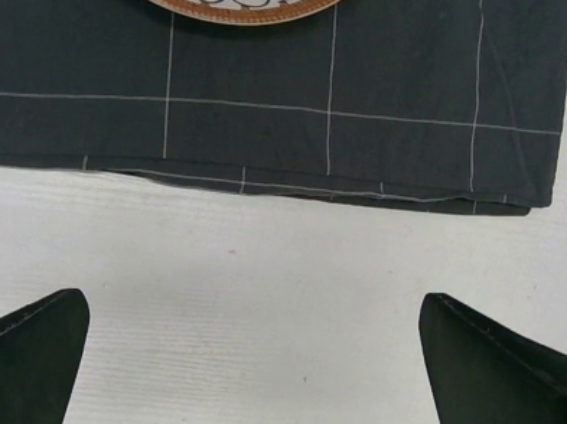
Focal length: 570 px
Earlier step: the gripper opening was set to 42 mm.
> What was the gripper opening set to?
42 mm
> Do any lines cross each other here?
Yes, they do.
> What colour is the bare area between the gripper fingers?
It is white or very light grey.
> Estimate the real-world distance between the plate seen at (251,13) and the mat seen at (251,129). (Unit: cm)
6.1 centimeters
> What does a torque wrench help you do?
It helps you tighten a bolt or nut to a chosen torque.
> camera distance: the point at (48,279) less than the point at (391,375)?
yes
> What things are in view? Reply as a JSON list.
["dark cloth with thin pale lines", "round patterned item with a brown rim", "pale surface", "two dark gripper fingers"]
